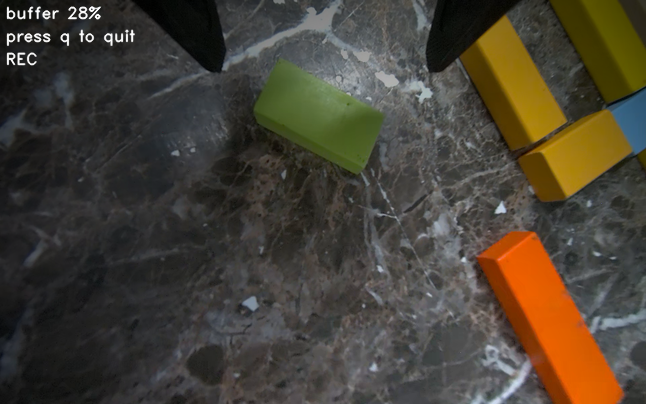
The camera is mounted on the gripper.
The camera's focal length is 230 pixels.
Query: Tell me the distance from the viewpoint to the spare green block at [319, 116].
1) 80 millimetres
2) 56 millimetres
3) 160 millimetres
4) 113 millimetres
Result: 4)
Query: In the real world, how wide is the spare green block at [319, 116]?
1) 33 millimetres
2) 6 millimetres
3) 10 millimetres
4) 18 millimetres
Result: 1)
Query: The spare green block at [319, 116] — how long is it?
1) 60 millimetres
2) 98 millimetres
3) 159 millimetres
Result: 1)
